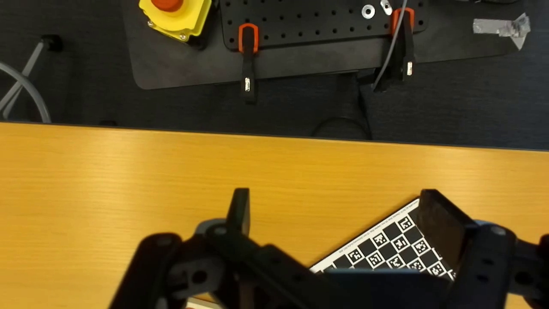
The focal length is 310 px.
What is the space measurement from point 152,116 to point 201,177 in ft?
3.582

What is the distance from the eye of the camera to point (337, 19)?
1.515ft

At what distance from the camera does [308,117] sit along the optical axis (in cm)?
138.4

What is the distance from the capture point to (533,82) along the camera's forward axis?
1.390m

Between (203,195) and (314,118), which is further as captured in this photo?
(314,118)

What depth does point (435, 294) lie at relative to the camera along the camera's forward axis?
0.284 ft

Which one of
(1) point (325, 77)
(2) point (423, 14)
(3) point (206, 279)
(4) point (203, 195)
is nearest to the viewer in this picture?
(3) point (206, 279)

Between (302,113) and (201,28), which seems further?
(302,113)

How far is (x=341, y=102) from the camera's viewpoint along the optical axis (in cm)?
137.3

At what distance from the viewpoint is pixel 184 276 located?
109 mm

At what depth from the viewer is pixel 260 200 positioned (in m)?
0.421

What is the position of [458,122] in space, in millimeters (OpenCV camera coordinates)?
(824, -155, 1418)

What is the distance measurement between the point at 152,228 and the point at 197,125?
1.012 metres

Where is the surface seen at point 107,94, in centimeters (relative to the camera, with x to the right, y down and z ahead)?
(-73.7, -27.1, 137.7)

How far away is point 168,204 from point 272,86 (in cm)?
101.9

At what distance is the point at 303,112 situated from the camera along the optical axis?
138.0 cm

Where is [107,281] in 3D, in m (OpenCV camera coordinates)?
(-0.235, 0.174, 0.438)

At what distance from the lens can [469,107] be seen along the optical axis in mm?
1408

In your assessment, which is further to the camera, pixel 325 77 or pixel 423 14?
pixel 325 77

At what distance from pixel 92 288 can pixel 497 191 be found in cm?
56.8

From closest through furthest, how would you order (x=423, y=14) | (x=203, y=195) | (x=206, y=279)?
1. (x=206, y=279)
2. (x=203, y=195)
3. (x=423, y=14)

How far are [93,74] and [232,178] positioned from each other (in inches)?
49.64

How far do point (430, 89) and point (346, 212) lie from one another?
47.14 inches
